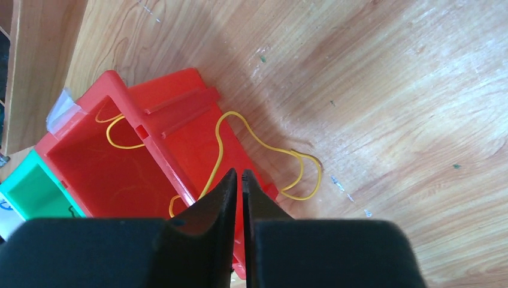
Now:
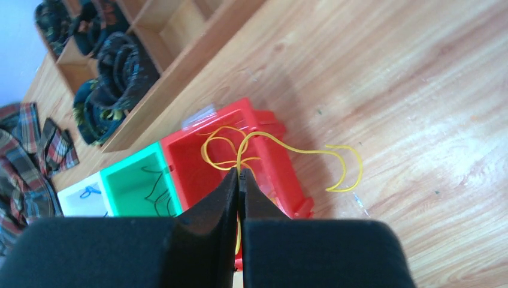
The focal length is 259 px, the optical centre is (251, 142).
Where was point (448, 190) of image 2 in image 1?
[476, 162]
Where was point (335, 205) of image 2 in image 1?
[307, 191]
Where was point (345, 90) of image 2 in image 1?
[297, 14]
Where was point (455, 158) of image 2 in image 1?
[493, 112]
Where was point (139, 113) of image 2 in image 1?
[18, 101]
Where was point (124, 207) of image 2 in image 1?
hidden
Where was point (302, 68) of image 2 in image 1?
out of view
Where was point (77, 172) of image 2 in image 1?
[14, 169]
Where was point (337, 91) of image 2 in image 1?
[284, 18]
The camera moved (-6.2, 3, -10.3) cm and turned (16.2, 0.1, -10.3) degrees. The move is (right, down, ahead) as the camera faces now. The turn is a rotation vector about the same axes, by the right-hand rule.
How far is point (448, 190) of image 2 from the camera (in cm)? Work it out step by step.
In image 1: (476, 162)
Lens distortion: small
Without the rotation = (476, 162) rotated by (-16.2, -0.1, 10.3) degrees = (481, 284)
Disparity in y = 284 - 190 = 94 px
Pixels from centre = 284 - 142 = 142 px
Depth = (focal length · move down - pixels from centre · move ahead) / disparity = (259 · 3 - 142 · (-10.3)) / 94 = (777 - (-1462.6)) / 94 = 2239.6 / 94 = 23.8 cm
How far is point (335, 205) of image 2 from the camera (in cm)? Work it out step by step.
In image 1: (307, 191)
Lens distortion: small
Without the rotation = (307, 191) rotated by (-16.2, -0.1, 10.3) degrees = (295, 284)
Disparity in y = 284 - 205 = 79 px
Pixels from centre = 284 - 142 = 142 px
Depth = (focal length · move down - pixels from centre · move ahead) / disparity = (259 · 3 - 142 · (-10.3)) / 79 = (777 - (-1462.6)) / 79 = 2239.6 / 79 = 28.3 cm
